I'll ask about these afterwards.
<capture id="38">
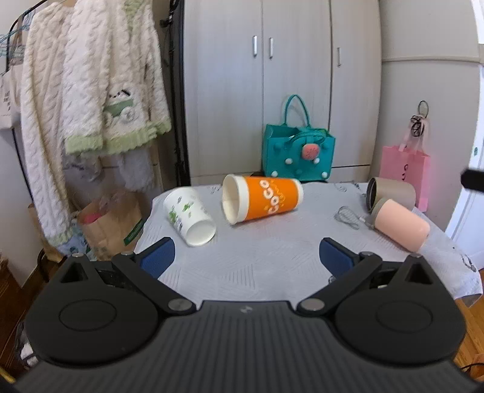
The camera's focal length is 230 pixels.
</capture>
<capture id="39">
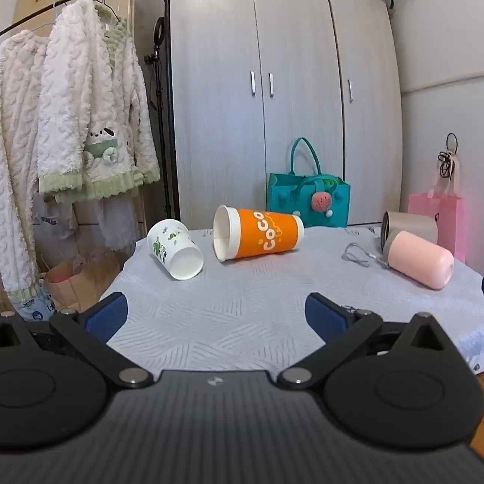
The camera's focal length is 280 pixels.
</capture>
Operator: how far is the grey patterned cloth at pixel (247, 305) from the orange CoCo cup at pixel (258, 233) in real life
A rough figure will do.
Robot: 0.13 m.
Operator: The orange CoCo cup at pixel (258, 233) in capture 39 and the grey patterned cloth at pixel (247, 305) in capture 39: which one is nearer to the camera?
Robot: The grey patterned cloth.
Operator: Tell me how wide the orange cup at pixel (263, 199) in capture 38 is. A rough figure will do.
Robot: 0.07 m.
